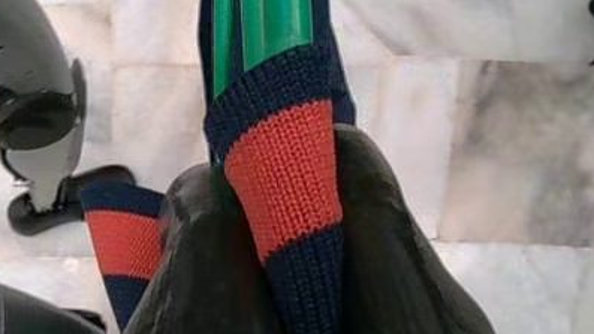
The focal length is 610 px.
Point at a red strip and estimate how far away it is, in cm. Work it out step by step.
Position in the image: (282, 164)
Opposite edges: (270, 117), (315, 229)
Size in the image = √((315 − 270)² + (229 − 117)²) = 121 px
Physical size ≈ 1.3 cm
Depth = focal length × physical size / size in the image = 610 × 1.3 / 121 = 6.6 cm
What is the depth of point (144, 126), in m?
0.918
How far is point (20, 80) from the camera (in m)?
0.488
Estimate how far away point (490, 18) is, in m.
0.973
